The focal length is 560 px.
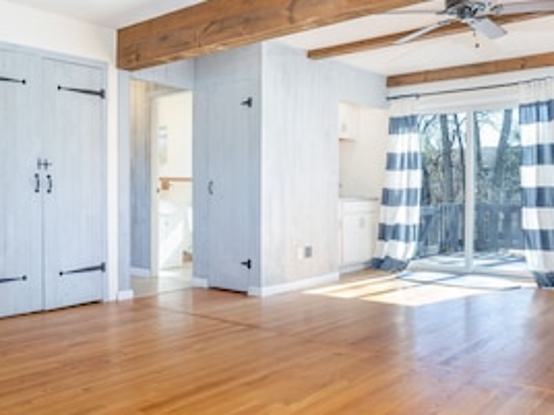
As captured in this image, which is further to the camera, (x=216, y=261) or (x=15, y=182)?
(x=216, y=261)

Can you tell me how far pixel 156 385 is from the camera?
2866mm

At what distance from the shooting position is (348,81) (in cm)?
660

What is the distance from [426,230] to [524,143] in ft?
5.44

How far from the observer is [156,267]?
668cm

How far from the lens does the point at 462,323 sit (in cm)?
442

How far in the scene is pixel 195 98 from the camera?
589cm

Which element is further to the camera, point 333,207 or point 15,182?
point 333,207

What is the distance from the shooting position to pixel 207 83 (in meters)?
5.76

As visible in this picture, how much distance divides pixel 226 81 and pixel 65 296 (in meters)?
2.59

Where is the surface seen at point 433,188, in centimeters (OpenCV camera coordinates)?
(191, -24, 727)

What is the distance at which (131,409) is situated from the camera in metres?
2.53

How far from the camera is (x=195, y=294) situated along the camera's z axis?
542cm

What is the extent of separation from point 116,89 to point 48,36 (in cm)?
76

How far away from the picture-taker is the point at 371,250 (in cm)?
741

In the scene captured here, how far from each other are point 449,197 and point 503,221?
675 mm

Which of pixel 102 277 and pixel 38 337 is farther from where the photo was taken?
pixel 102 277

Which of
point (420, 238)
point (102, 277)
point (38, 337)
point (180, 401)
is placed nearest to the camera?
point (180, 401)

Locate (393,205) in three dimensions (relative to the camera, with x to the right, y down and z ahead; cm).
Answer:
(139, -3, 707)

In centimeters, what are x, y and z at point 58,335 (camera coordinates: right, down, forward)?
(-153, 89, 378)

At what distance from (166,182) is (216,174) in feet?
6.00

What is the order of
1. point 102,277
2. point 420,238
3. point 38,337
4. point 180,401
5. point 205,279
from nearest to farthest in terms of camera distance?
point 180,401 < point 38,337 < point 102,277 < point 205,279 < point 420,238

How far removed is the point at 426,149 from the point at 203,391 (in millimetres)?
5236
